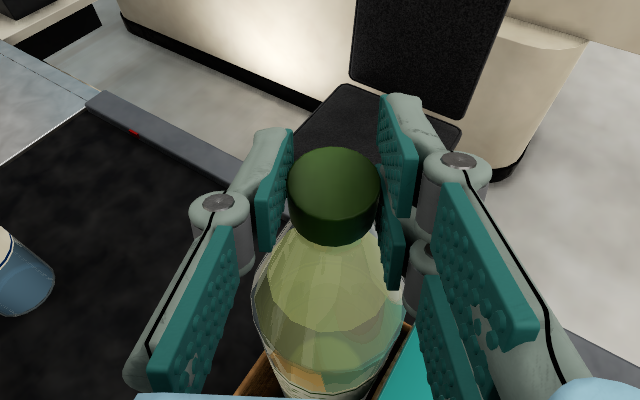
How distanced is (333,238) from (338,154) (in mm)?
29

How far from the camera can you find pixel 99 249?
22.64 inches

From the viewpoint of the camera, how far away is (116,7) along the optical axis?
2607 mm

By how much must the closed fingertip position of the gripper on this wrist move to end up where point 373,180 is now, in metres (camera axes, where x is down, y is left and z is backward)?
(0.002, -0.013, 0.002)

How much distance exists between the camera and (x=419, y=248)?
10.4 centimetres

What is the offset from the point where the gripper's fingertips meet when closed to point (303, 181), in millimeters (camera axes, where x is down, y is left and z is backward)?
(2, 10, 3)

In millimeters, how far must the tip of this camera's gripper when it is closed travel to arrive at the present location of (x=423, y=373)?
146

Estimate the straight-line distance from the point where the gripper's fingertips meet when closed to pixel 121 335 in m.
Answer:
0.49

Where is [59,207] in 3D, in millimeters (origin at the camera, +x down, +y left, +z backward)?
(12, 407, -619)

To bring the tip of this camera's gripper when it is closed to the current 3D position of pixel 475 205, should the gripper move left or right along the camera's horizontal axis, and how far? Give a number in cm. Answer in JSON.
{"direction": "right", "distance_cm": 2.5}

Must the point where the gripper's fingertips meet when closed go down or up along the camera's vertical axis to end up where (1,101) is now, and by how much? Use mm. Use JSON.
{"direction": "up", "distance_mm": 183}

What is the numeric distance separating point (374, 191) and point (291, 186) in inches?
1.04

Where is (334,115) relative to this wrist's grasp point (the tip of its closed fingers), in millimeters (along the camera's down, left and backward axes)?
(-274, -44, -1191)

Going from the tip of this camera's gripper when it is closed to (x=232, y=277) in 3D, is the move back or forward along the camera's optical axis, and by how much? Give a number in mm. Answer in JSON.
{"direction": "back", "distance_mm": 37}

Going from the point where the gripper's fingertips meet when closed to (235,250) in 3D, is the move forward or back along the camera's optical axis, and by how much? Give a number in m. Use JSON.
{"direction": "back", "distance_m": 0.035}

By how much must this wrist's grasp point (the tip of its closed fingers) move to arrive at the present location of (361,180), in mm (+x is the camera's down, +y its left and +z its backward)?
(2, -9, 2)

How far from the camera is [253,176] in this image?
10.9cm

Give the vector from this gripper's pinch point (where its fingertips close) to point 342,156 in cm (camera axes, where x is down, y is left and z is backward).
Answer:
(-0.7, -0.3, -0.4)

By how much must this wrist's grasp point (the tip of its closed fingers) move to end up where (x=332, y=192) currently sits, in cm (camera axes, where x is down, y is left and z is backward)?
(0.6, 0.1, 0.5)

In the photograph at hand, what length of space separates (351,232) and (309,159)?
2.8 centimetres
